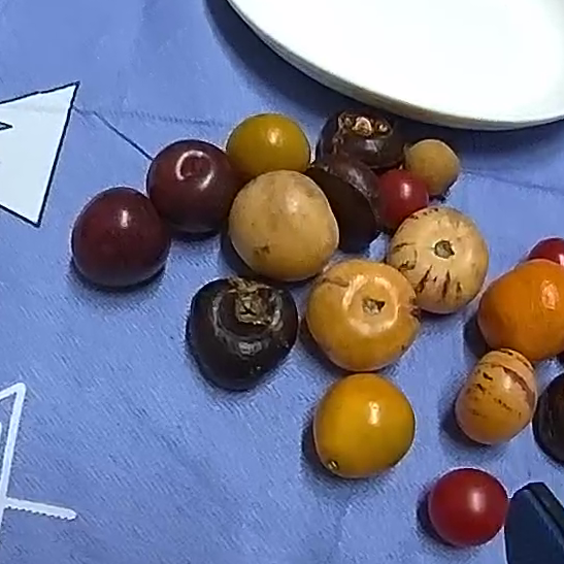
To slide the small red tomato at x=464, y=501 until it touches the dark brown fruit at x=240, y=324, which way, left or right, must the small red tomato at x=464, y=501 be pushed as seen in the image? -> Left
Would the left-right distance between the small red tomato at x=464, y=501 and the dark brown fruit at x=240, y=324 start shrinking if the small red tomato at x=464, y=501 rolled toward the left of the picture? -> Yes
